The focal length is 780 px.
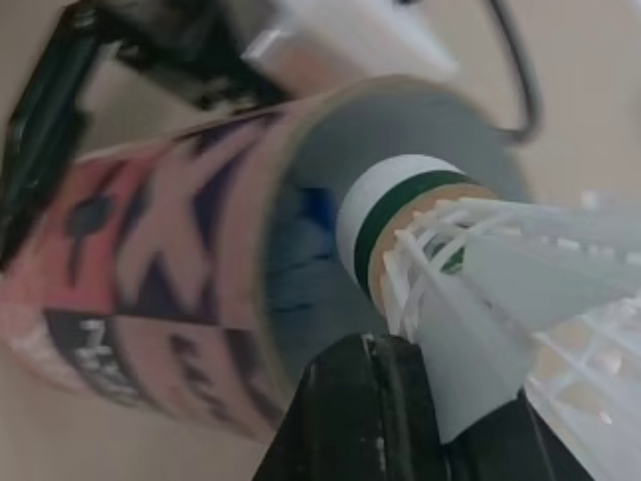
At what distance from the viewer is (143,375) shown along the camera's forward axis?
162 mm

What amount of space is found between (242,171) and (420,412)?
66 mm

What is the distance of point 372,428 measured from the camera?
2.63 inches

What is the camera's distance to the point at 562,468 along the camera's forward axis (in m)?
0.064

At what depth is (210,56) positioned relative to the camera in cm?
21.9

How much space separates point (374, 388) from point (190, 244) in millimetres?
73

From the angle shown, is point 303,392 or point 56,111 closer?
point 303,392

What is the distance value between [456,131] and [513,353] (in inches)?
2.82

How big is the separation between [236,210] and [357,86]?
0.028m

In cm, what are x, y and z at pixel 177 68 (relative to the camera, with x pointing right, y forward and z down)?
(-4.1, 22.5, -4.9)

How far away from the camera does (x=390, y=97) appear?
0.426ft

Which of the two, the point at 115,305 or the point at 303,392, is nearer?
the point at 303,392

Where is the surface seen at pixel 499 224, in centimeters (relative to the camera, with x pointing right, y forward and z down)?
(2.1, 9.2, -0.2)

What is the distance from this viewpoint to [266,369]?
0.119 metres

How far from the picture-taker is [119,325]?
6.43 inches

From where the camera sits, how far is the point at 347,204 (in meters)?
0.126

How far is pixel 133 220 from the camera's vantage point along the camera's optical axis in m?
0.160

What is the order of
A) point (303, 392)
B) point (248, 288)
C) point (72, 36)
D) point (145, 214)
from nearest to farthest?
1. point (303, 392)
2. point (248, 288)
3. point (145, 214)
4. point (72, 36)

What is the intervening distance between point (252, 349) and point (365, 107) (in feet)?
0.142

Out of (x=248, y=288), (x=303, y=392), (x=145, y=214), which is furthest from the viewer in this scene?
(x=145, y=214)

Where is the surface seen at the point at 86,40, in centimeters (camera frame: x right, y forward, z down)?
(-6.8, 22.8, -5.8)

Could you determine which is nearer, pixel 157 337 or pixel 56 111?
pixel 157 337
